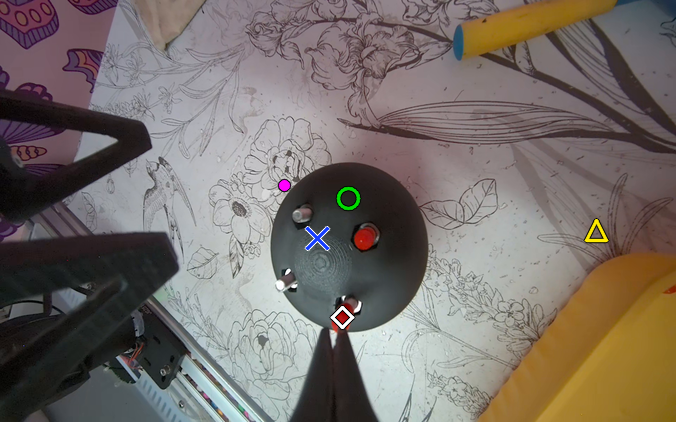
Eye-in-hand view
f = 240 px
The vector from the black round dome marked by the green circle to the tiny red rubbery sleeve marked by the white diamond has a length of 0.061 m.
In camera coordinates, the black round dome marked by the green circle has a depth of 0.142 m.
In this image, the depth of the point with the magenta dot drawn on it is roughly 0.273 m.
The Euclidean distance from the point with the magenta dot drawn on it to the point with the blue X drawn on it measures 0.150 m.
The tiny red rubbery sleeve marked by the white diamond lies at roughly 0.119 m from the camera.
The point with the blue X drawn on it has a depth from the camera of 0.135 m.
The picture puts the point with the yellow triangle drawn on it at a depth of 0.188 m.
